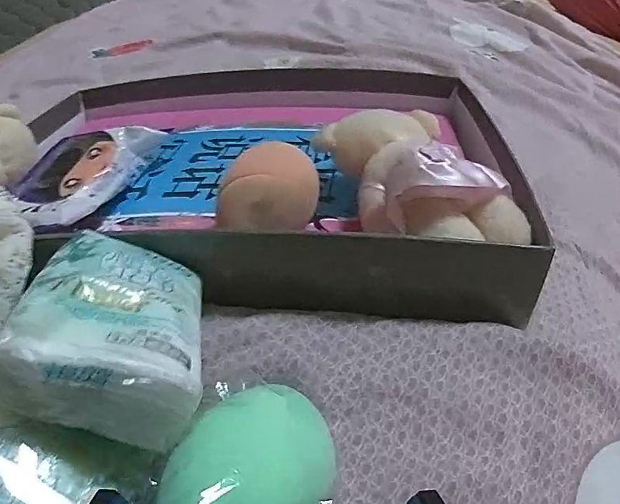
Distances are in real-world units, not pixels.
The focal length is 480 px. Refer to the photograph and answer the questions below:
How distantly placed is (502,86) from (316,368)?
12.80 inches

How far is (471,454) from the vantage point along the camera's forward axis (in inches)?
5.12

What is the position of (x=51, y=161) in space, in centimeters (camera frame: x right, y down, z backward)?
(-13.8, -5.6, -23.7)

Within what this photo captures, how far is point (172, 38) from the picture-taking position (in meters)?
0.527

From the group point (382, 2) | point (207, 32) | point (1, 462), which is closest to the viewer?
point (1, 462)

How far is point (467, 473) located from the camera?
0.413ft

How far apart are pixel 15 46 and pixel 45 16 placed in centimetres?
12.2

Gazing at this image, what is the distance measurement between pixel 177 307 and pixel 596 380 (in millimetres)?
138

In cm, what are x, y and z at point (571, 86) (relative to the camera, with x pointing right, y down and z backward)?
(25.2, -17.5, -40.6)

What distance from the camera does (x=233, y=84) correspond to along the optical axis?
35.1 centimetres

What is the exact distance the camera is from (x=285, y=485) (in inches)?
3.86

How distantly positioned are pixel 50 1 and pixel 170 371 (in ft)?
3.460

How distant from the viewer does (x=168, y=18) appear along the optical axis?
620mm

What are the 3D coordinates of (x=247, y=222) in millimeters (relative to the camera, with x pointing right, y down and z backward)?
(-22, -11, -174)

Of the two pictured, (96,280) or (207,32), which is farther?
(207,32)

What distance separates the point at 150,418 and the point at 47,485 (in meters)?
0.035

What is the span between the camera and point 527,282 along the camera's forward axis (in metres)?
0.157

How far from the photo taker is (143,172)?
0.272 meters

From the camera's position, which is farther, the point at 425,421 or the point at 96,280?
the point at 425,421

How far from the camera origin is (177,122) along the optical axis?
34.1 centimetres

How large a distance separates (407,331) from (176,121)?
25.7 cm

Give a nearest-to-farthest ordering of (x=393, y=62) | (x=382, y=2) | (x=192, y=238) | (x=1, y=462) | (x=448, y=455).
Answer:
(x=1, y=462) → (x=448, y=455) → (x=192, y=238) → (x=393, y=62) → (x=382, y=2)

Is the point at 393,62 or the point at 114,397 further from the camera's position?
the point at 393,62
